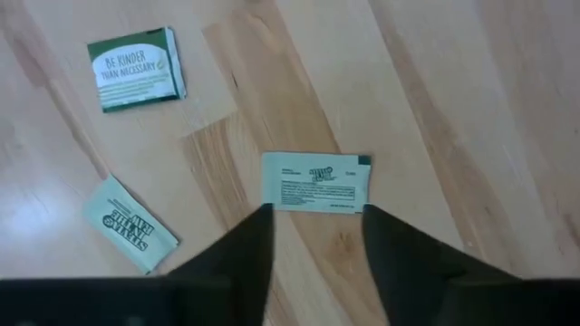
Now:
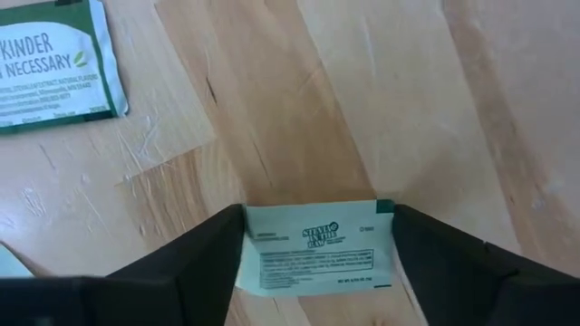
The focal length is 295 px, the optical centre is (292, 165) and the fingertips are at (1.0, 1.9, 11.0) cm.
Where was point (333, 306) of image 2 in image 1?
[313, 222]
